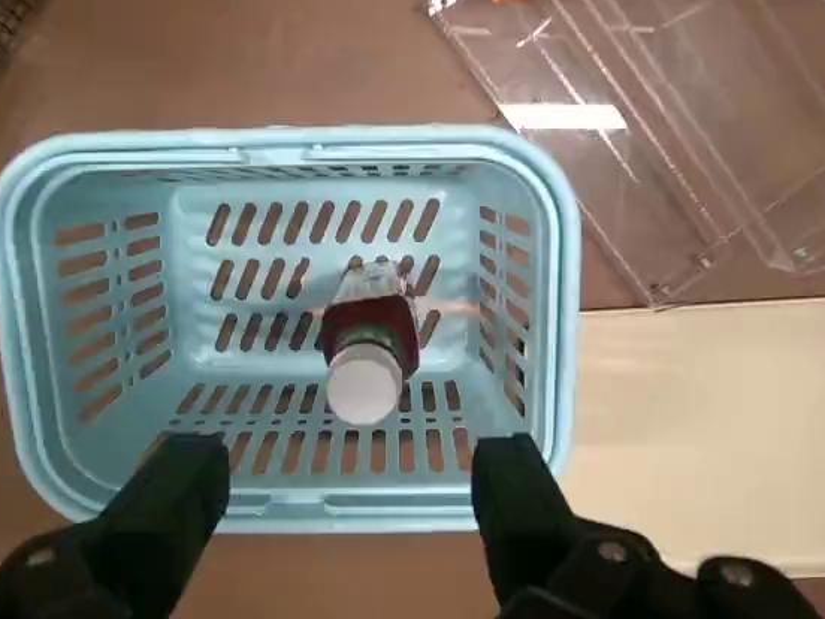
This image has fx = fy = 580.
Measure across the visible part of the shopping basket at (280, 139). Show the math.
True size ≈ 23.1 cm
Opposite edges: (280, 129), (288, 531)
Apparent size = √((288 − 280)² + (531 − 129)²) = 402 px
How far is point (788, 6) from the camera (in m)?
0.450
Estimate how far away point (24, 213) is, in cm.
31.7
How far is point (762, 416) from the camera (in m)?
0.510
